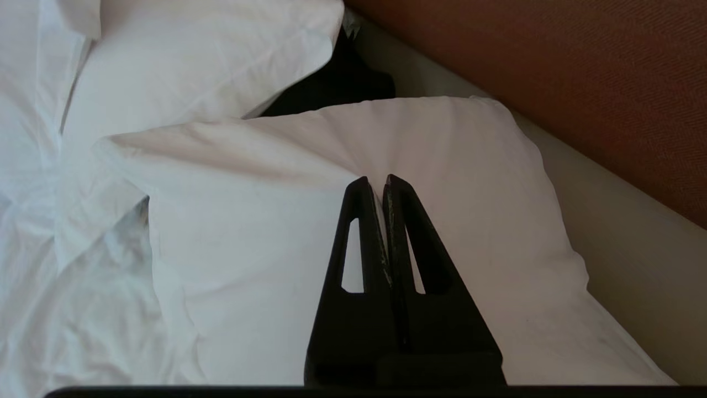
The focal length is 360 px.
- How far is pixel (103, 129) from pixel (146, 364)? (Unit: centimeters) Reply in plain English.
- The actual distance between pixel (103, 129) and pixel (146, 364) is close to 30.4cm.
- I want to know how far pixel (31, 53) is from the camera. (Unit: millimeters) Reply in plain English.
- The camera sees pixel (31, 53) at a depth of 440mm.
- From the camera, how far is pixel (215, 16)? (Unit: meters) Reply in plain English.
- Pixel (215, 16) has a depth from the camera of 0.459m.
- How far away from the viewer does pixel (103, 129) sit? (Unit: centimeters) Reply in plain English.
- The range from the camera to pixel (103, 129) is 45.8cm.
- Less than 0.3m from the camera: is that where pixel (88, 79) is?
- No
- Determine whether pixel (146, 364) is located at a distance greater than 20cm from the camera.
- Yes
